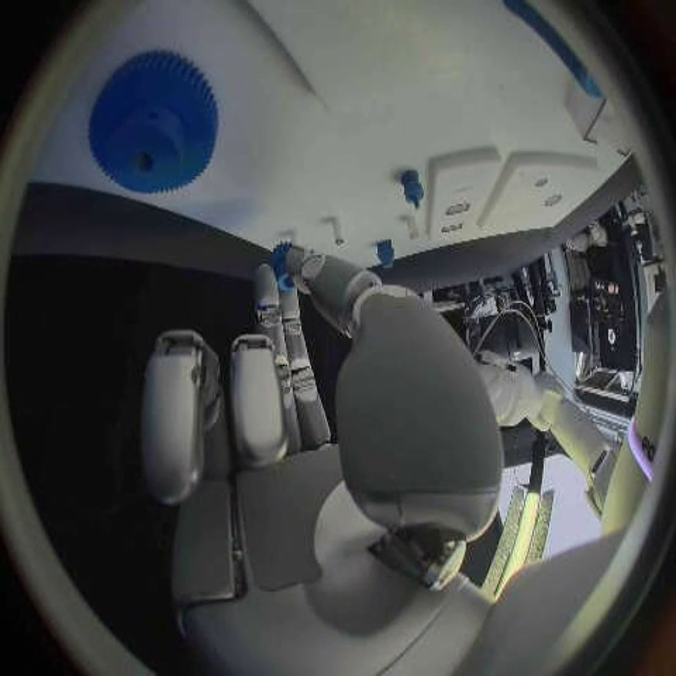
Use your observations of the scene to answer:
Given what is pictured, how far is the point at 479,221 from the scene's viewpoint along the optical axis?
161mm

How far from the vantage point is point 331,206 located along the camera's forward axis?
5.55 inches

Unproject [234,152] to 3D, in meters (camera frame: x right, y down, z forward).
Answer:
(-0.054, -0.081, 0.076)

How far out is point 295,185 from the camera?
0.369 feet

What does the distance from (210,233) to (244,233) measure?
3.2cm

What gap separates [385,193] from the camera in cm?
13.2

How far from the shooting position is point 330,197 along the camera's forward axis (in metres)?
0.131

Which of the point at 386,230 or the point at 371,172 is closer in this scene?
the point at 371,172

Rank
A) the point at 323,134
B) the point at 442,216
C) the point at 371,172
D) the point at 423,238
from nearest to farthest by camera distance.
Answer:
the point at 323,134 < the point at 371,172 < the point at 442,216 < the point at 423,238

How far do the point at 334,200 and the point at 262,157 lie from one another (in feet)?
0.214

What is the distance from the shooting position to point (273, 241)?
17.6 centimetres

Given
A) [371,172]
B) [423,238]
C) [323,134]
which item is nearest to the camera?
[323,134]

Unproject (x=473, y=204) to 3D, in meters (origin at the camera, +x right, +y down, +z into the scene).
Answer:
(0.131, -0.100, 0.131)

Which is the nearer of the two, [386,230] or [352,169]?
[352,169]

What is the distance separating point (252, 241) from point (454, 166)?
0.178 meters

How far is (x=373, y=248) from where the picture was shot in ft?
0.753

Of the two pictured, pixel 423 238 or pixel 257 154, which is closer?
pixel 257 154

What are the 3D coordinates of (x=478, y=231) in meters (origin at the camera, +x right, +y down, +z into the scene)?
(0.188, -0.111, 0.189)

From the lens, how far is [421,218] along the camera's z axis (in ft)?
0.556

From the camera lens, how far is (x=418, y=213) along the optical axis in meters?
0.159

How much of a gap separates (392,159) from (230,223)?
130mm

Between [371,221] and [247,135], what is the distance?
0.423ft

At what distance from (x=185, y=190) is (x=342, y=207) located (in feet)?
0.393
